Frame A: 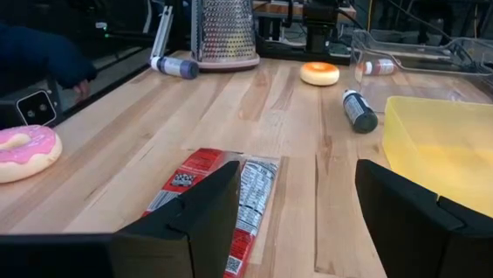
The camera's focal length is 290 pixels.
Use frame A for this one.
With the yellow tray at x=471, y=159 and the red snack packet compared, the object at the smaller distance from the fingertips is the red snack packet.
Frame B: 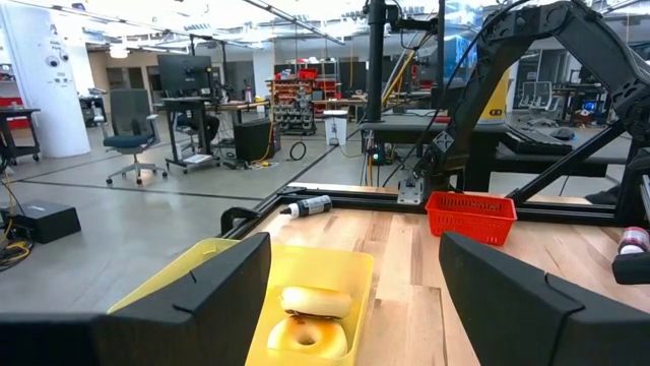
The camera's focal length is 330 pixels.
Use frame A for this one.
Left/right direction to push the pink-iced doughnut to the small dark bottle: right.
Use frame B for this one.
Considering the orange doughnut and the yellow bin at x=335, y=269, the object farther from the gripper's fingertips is the yellow bin.
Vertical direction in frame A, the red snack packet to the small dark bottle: up.
